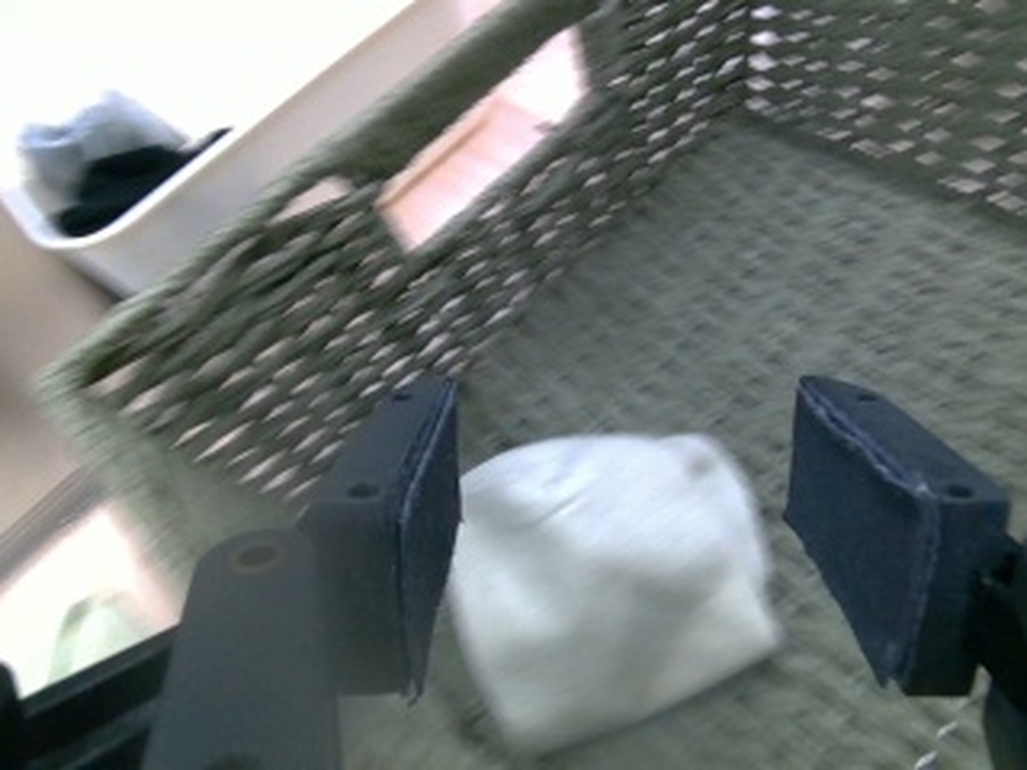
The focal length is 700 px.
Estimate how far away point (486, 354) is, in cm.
26.3
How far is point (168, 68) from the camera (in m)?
0.36
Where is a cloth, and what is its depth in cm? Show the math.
Position in the image: (608, 569)
Endpoints: (457, 625), (759, 524)
Span in the image = √((759 − 457)² + (625 − 524)²) = 318 px
Physical span ≈ 9.0 cm
Depth = focal length × physical span / span in the image = 700 × 9.0 / 318 = 19.8 cm
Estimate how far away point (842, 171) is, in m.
0.27
